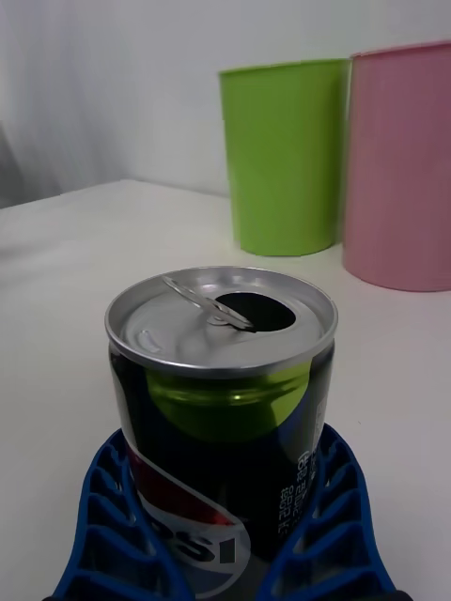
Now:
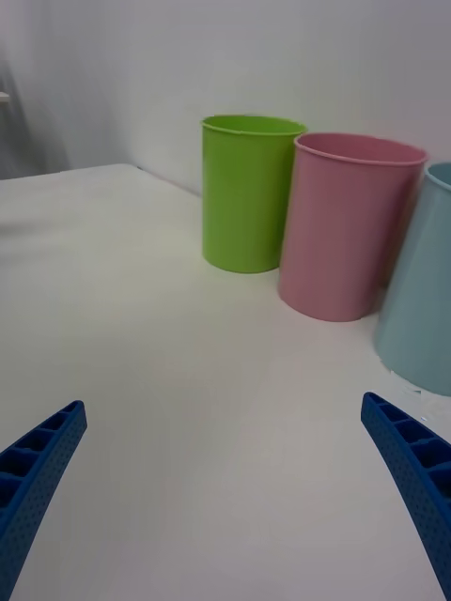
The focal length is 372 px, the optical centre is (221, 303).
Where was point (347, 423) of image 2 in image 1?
out of view
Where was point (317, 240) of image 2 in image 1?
[406, 177]
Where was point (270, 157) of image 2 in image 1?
[314, 93]
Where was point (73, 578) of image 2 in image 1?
out of view
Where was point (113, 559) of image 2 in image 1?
out of view
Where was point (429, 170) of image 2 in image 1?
out of view
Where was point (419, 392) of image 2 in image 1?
out of view
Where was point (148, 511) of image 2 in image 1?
out of view
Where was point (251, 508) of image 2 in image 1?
out of view
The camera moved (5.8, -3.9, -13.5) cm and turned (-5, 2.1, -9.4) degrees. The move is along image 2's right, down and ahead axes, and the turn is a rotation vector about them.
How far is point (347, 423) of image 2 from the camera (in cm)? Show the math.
In image 1: out of view, so can't triangulate
Estimated depth ≈ 38.1 cm
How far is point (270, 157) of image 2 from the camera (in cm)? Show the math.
In image 1: (314, 93)
Lens distortion: small
Without the rotation = (314, 93) rotated by (5, -2.1, 9.4) degrees = (341, 69)
Shift in y = 69 - 157 = -88 px
Pixels from centre = 69 - 303 = -234 px
Depth = (focal length * move down - pixels from centre * move ahead) / shift = (372 * (-3.9) - (-234) * (-13.5)) / (-88) = (-1450.8 - 3159) / (-88) = -4609.8 / (-88) = 52.4 cm
